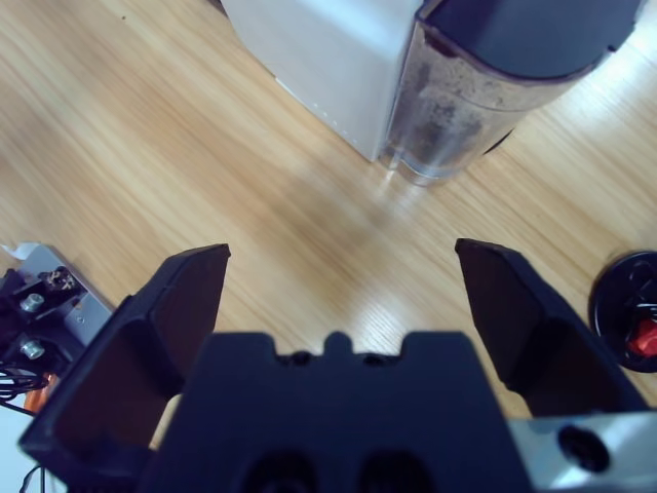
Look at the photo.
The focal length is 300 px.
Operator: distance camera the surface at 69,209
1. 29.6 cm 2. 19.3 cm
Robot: 1
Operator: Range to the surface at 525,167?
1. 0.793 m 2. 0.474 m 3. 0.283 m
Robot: 3
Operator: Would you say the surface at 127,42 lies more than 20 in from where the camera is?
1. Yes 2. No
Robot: 2
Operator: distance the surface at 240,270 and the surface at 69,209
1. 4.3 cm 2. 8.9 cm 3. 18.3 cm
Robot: 3
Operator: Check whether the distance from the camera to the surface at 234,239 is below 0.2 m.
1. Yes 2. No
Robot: 2
